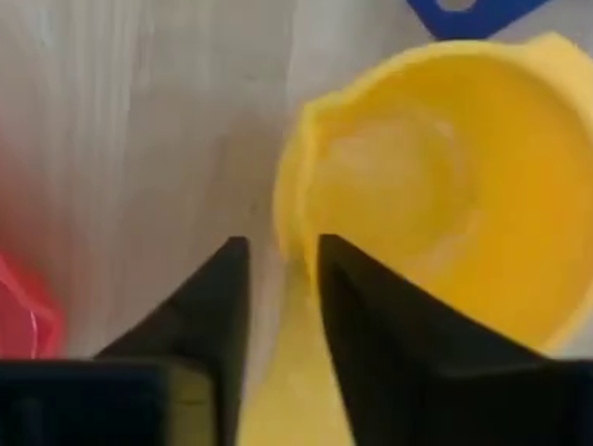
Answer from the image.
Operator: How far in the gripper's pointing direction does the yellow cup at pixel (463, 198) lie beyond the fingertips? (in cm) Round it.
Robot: 4 cm.
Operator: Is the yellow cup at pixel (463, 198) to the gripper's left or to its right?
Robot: Right.
